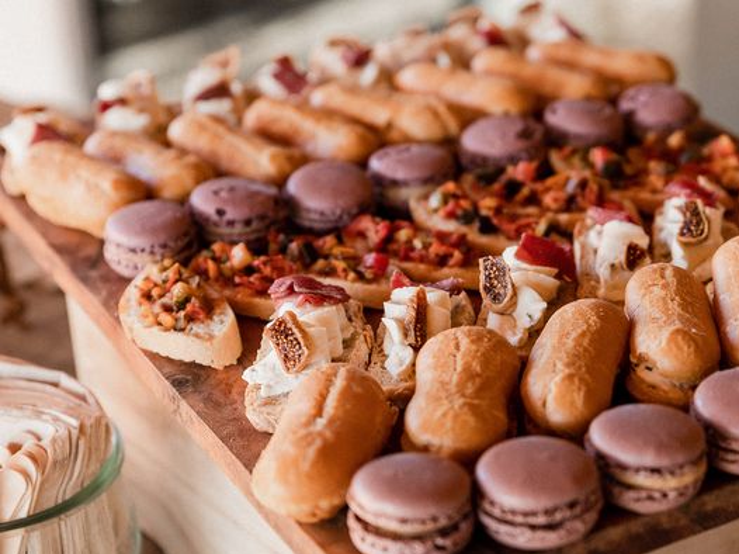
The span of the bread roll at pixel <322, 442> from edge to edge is 3 centimeters.
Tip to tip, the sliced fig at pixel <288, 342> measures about 2 centimeters.
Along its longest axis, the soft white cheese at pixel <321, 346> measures 5 centimeters.
